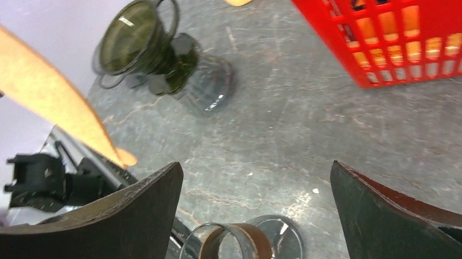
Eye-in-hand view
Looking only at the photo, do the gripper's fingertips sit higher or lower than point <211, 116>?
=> Lower
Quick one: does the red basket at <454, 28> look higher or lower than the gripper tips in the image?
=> Higher
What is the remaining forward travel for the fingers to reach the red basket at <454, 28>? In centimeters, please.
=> Approximately 10.7 cm
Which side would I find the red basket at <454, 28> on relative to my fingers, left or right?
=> Right
